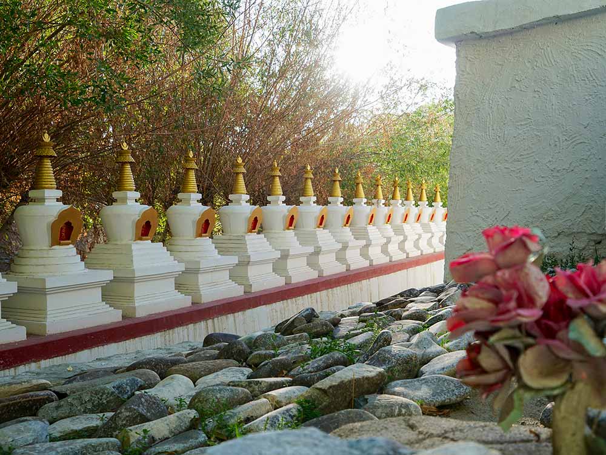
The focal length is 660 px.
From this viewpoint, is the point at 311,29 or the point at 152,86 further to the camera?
the point at 311,29

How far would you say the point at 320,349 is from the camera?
147 inches

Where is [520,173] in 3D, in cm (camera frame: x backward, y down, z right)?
(-601, -49, 197)

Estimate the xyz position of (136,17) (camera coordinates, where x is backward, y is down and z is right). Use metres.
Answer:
(-5.54, -1.75, -1.39)

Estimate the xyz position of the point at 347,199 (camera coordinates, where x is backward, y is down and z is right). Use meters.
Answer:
(-12.86, -0.55, 0.86)

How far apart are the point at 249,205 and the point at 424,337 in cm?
375

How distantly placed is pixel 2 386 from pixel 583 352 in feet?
10.8

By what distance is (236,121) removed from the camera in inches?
360

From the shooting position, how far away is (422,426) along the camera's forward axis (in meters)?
1.68

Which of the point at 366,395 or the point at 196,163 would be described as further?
the point at 196,163

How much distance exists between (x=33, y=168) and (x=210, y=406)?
5557mm

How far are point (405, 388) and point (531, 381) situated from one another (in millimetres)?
1539

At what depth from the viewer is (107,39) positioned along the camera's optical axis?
5797 mm

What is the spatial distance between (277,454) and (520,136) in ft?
17.9

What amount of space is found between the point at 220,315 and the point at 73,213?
5.45 feet

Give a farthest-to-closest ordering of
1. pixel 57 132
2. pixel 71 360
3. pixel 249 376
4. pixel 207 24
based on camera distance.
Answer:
pixel 57 132, pixel 207 24, pixel 71 360, pixel 249 376

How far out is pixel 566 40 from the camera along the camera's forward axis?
582 cm

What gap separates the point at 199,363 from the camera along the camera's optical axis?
3842 millimetres

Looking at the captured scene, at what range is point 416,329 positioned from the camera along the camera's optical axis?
4383mm

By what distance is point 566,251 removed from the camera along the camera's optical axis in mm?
5754

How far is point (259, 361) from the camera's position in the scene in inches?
155

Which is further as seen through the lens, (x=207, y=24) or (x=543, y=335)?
(x=207, y=24)

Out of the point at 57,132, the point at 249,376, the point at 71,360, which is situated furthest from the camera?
the point at 57,132
